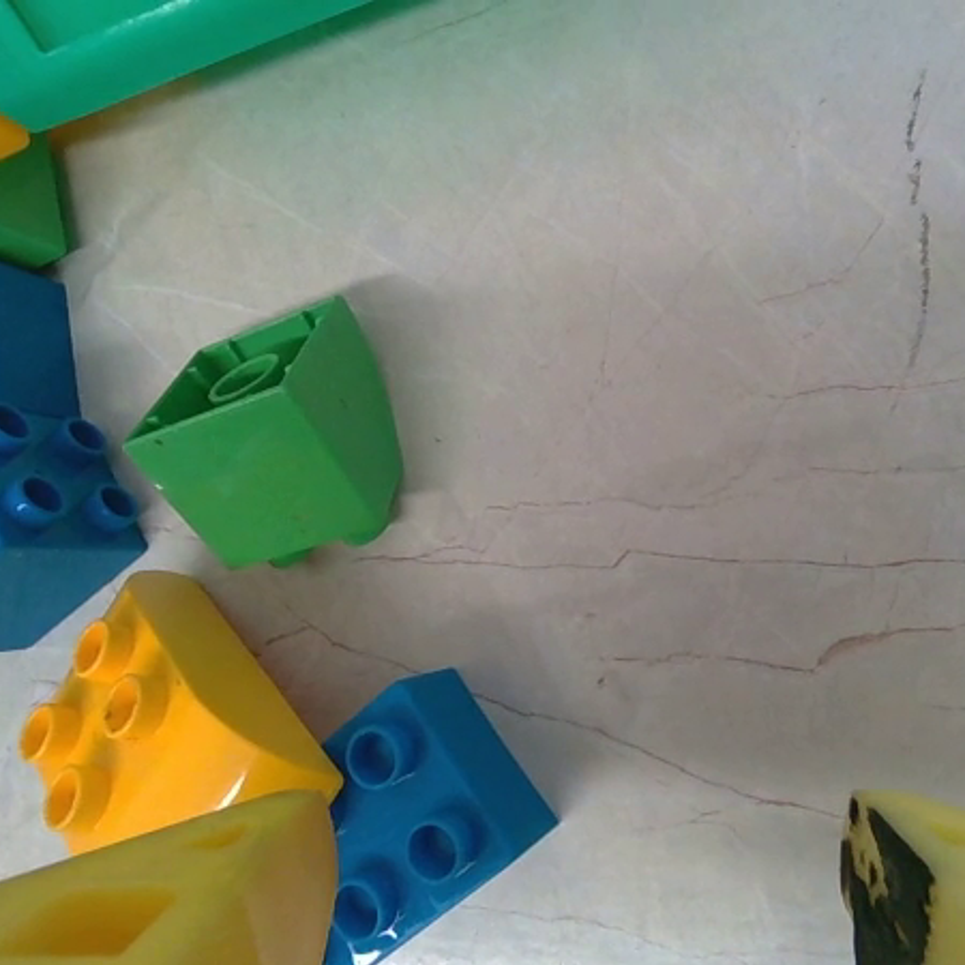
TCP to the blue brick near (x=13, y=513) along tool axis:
6.0 cm
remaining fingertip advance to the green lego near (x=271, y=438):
5.2 cm
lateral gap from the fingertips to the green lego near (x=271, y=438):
left by 4.8 cm
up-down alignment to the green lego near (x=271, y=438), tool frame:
up by 2.7 cm
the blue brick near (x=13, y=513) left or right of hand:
left
